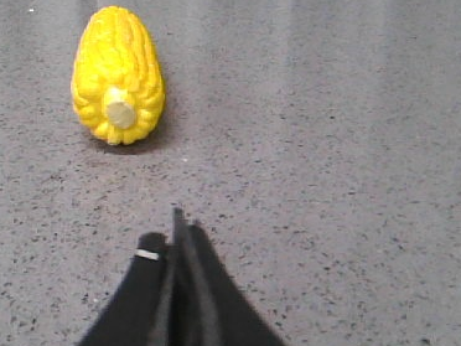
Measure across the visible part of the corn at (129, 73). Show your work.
Real size ~ 5.0 cm
Opposite edges: (72, 81), (162, 70)
Size in pixels = sqrt((162 - 72)**2 + (81 - 70)**2) = 91 px
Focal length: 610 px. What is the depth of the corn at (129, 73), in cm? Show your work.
Depth = focal length * real size / size in pixels = 610 * 5.0 / 91 = 33.5 cm
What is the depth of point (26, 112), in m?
0.369
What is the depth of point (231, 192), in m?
0.291
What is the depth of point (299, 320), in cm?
21.7
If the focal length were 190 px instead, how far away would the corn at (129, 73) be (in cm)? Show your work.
Depth = focal length * real size / size in pixels = 190 * 5.0 / 91 = 10.4 cm
